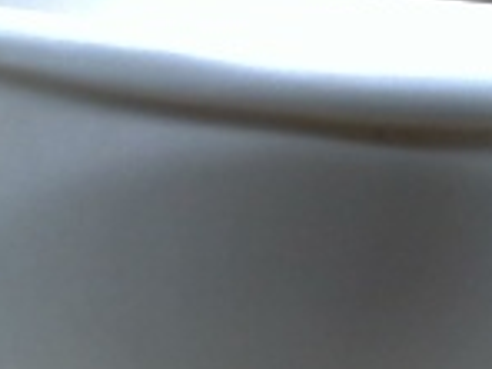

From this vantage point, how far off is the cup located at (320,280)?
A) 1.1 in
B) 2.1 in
B

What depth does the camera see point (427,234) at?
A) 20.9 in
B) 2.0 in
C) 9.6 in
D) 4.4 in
B

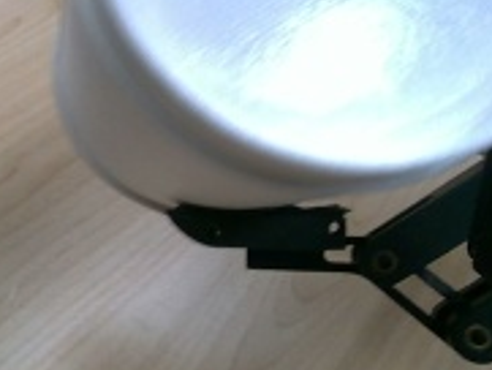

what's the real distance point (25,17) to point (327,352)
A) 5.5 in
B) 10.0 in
B

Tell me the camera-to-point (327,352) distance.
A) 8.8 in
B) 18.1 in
A

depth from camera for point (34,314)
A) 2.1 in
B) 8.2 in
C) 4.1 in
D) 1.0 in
B

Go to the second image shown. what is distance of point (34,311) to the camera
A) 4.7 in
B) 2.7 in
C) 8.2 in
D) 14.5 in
C

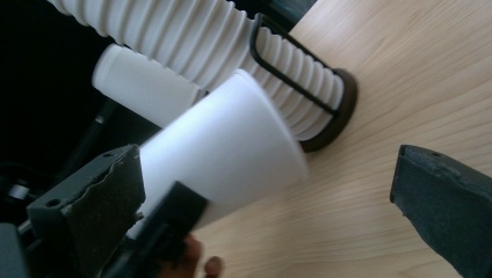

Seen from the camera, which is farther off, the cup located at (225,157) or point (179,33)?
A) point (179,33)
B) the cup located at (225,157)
A

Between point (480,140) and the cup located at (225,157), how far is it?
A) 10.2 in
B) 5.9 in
B

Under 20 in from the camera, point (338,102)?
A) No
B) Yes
B

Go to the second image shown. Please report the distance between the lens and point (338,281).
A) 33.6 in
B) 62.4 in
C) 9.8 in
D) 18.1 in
C

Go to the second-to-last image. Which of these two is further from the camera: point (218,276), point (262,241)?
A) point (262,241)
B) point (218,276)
B

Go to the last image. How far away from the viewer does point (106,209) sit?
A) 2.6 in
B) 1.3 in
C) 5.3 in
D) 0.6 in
A

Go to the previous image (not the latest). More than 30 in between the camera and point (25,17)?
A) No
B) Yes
A

